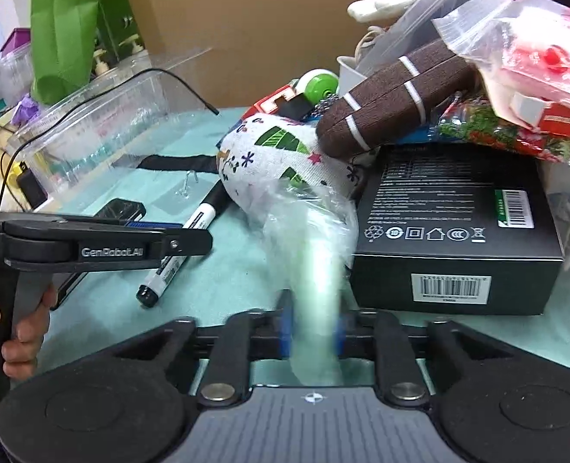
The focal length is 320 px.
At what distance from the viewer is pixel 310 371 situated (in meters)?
0.11

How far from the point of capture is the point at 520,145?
0.11 m

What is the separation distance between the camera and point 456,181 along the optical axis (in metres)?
0.15

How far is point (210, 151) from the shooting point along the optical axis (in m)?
0.38

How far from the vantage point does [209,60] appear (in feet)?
1.49

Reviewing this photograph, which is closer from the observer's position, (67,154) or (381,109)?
(381,109)

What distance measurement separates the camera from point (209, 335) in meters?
0.09

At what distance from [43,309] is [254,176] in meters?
0.17

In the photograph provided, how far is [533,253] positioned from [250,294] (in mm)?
156

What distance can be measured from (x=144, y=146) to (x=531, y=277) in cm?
45.2

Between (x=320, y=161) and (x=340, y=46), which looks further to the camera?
(x=340, y=46)

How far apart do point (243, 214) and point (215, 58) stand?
32.2 centimetres

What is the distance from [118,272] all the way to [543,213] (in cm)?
29.5

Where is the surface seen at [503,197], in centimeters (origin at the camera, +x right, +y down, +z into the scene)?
(10.5, -1.6, 13.1)

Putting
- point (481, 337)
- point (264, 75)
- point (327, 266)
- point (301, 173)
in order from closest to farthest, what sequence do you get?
point (481, 337) < point (327, 266) < point (301, 173) < point (264, 75)

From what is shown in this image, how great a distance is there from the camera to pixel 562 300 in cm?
12.5

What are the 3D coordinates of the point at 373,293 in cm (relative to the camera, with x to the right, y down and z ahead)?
(4.2, 3.0, 15.1)

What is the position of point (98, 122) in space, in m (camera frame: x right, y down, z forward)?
(-0.229, -0.128, 0.332)

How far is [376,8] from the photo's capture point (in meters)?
0.19

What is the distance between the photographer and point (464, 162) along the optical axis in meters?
0.16

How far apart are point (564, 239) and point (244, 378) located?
203 millimetres

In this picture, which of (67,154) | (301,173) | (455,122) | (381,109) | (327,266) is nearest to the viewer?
(327,266)
